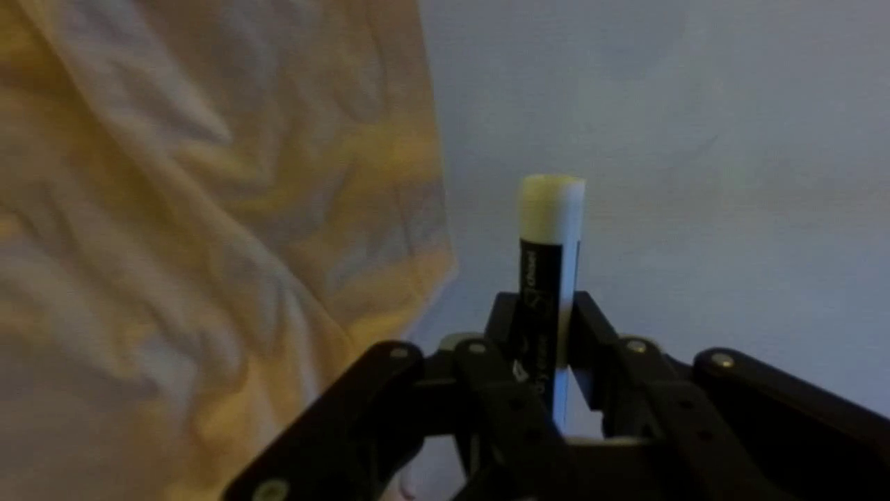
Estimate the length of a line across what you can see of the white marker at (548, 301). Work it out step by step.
Real size ≈ 1.6 cm
Opposite edges: (520, 299), (572, 303)
Apparent size = √((572 - 520)² + (303 - 299)²) = 52 px
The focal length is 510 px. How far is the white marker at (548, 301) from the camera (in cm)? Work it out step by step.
Distance from the camera = focal length · real size / apparent size = 510 · 1.6 / 52 = 15.7 cm
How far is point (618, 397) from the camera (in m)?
0.123
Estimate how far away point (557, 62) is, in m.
0.225
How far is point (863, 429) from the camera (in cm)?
9.6
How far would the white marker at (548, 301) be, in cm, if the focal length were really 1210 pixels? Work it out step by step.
Distance from the camera = focal length · real size / apparent size = 1210 · 1.6 / 52 = 37.2 cm
